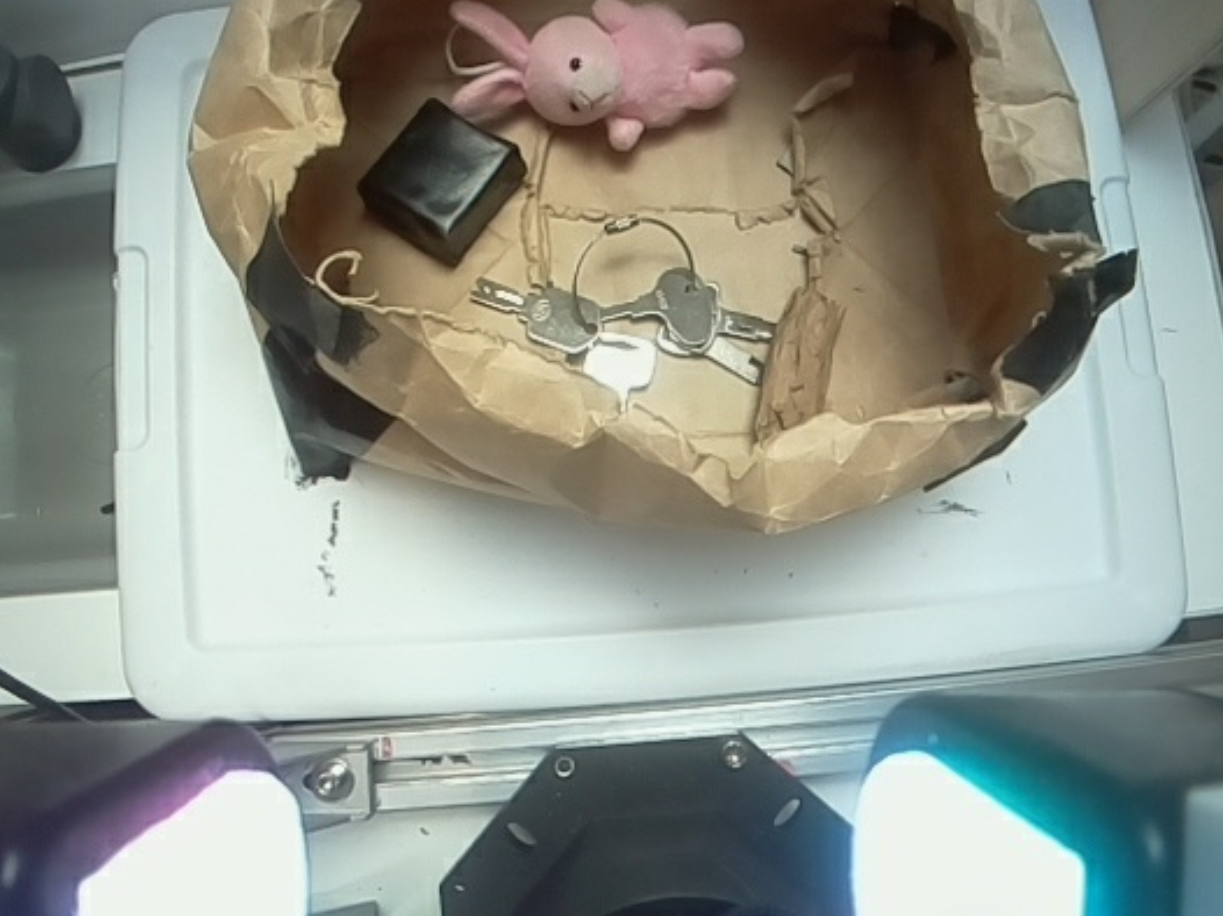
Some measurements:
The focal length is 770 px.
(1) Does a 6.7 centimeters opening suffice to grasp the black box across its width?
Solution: yes
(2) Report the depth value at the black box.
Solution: Its depth is about 27.6 centimeters.
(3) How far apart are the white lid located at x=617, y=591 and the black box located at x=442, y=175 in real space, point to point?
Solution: It's about 16.5 centimeters.
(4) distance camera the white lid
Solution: Its depth is about 28.4 centimeters.
